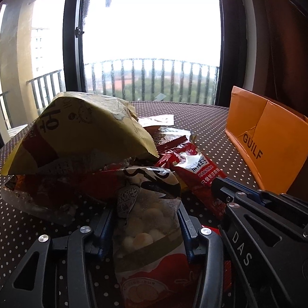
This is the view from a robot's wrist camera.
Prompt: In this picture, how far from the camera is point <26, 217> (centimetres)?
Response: 11.5 centimetres

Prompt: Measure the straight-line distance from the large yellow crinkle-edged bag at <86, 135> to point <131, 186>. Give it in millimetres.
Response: 63 millimetres

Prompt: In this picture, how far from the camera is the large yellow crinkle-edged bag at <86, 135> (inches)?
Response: 4.7 inches

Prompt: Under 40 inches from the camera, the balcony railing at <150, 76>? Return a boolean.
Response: true

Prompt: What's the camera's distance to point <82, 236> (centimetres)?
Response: 6.2 centimetres

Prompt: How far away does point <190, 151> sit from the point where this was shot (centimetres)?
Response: 17.7 centimetres

